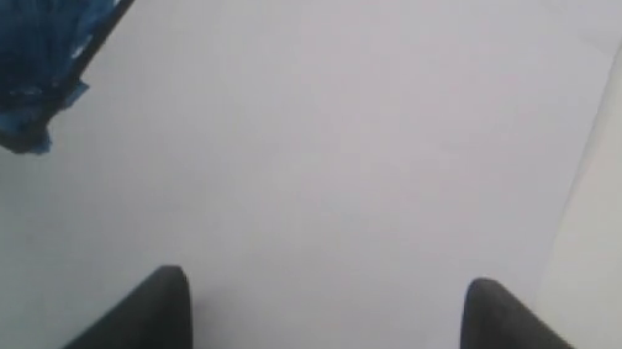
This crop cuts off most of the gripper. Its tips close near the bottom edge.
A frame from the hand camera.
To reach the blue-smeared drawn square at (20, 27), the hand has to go left.
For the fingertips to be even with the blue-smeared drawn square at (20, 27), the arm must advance 4.5 centimeters.
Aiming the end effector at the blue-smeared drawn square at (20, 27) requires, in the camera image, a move up.
